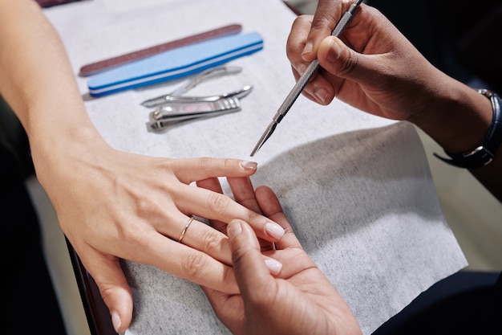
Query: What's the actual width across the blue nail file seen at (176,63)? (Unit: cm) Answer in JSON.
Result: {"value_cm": 2.6}
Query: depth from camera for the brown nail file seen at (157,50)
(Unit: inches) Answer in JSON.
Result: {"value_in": 21.5}
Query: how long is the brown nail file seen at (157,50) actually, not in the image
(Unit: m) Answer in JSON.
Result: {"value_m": 0.157}
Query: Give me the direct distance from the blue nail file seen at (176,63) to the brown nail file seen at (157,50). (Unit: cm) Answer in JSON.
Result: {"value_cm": 3.3}
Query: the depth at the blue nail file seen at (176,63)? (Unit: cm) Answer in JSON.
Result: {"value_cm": 52.4}
